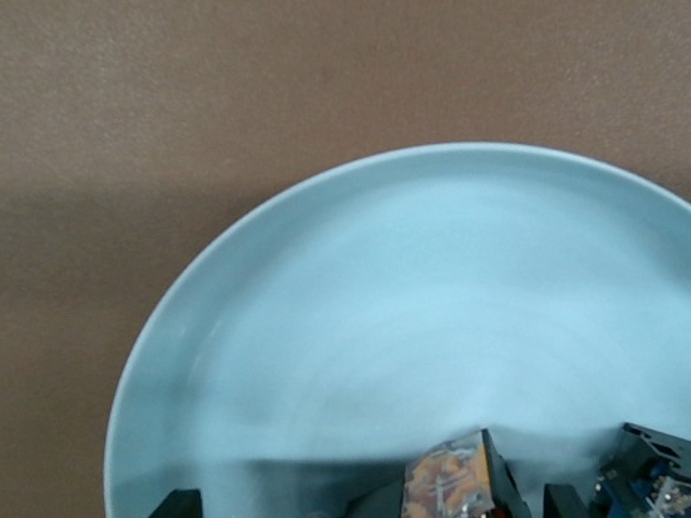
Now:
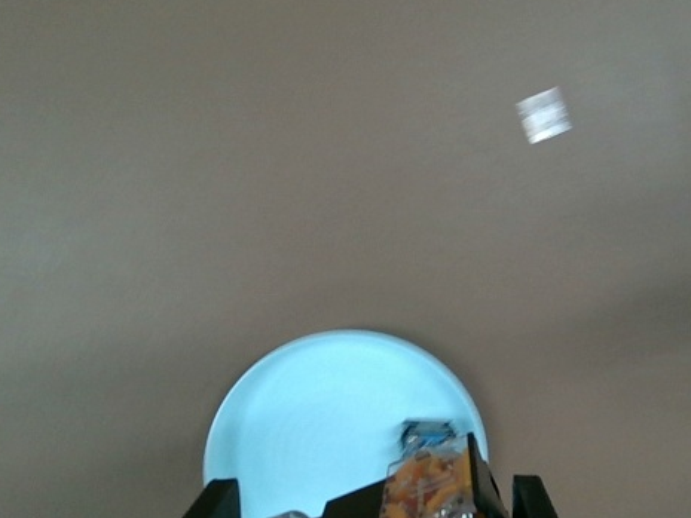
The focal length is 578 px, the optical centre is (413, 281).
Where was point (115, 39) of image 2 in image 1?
out of view
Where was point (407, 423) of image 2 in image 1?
[634, 434]
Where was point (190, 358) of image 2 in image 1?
[144, 133]
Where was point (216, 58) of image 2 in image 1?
out of view
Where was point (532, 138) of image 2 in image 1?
out of view
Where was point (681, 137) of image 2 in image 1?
out of view
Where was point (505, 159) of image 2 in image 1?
out of view
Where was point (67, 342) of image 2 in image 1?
out of view
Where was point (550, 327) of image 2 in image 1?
out of view
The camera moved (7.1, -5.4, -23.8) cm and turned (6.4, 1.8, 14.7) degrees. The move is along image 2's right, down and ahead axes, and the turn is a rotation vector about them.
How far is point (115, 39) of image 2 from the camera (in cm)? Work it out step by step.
In image 1: out of view, so can't triangulate
Depth by eye ≈ 36.2 cm
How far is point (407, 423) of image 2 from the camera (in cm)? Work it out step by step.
In image 1: (634, 434)
Lens distortion: small
Corrected for the turn = (634, 434) rotated by (-6.4, -1.8, -14.7) degrees = (660, 441)
Disparity in x = 660 - 407 = 253 px
Pixels from centre = 660 - 413 = 247 px
Depth = (focal length × move right - pixels from centre × move ahead) / disparity = (578 × 7.1 - 247 × (-23.8)) / 253 = (4103.8 - (-5878.6)) / 253 = 9982.4 / 253 = 39.5 cm
